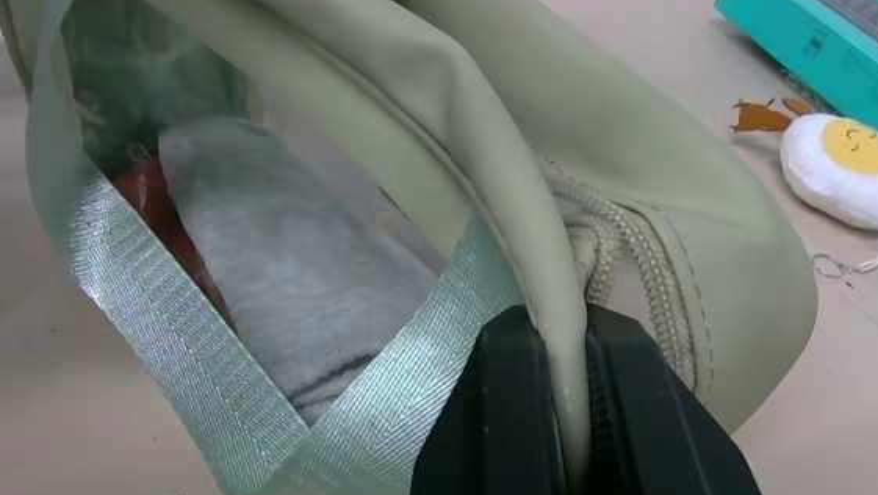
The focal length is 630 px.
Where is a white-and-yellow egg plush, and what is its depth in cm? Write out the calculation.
Location: (847, 168)
Endpoints: (832, 215), (874, 130)
Span in pixels = √((874 - 832)² + (215 - 130)²) = 95 px
Actual span ≈ 5.8 cm
Distance from the camera = focal length × actual span / span in pixels = 630 × 5.8 / 95 = 38.5 cm
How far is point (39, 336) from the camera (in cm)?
22.9
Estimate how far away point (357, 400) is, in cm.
11.3
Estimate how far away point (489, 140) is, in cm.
9.6
